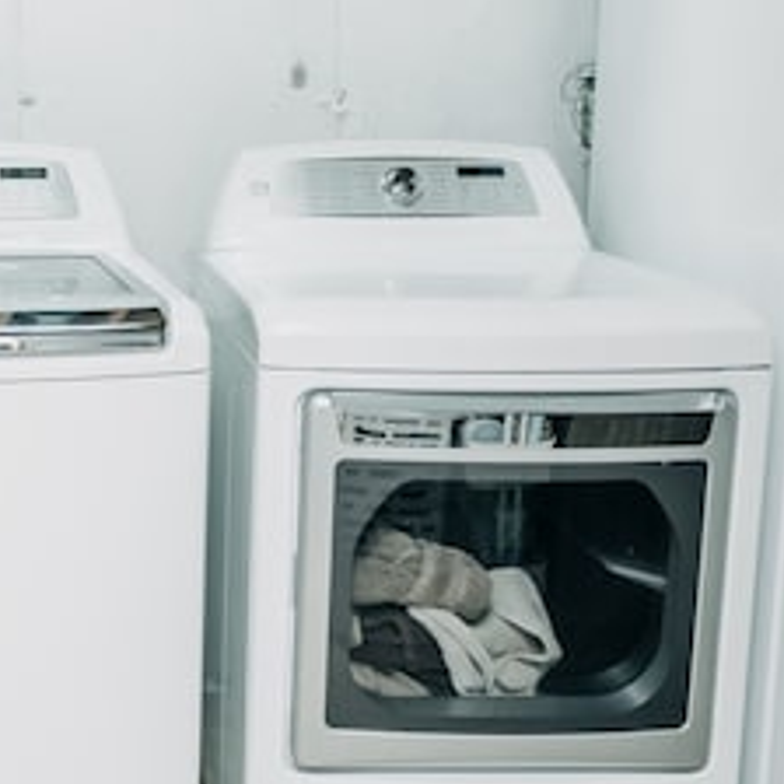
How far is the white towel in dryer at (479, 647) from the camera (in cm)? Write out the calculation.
Edge pixels: (486, 575), (537, 688)
True size ≈ 18.1 cm
Size in the image = √((537 - 486)² + (688 - 575)²) = 124 px
Focal length ≈ 1390 px
Distance = focal length × true size / size in the image = 1390 × 18.1 / 124 = 202.9 cm
